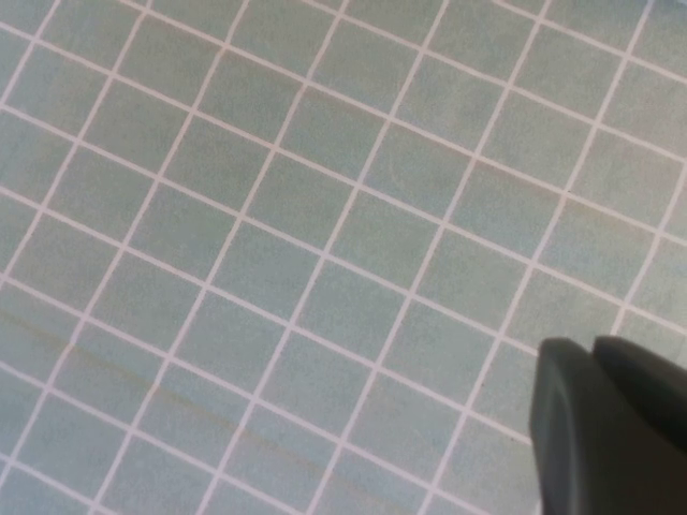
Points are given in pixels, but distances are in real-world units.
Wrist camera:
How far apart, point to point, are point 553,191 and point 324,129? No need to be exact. About 122 millimetres.
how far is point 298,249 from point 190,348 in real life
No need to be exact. About 74 millimetres.
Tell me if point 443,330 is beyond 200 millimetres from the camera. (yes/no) Yes.
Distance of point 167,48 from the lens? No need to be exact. About 354 millimetres.
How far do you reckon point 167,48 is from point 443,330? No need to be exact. About 210 millimetres.
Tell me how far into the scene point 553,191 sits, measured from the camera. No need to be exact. About 334 millimetres.
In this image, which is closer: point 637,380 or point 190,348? Point 637,380.
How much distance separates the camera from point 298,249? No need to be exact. About 336 millimetres.
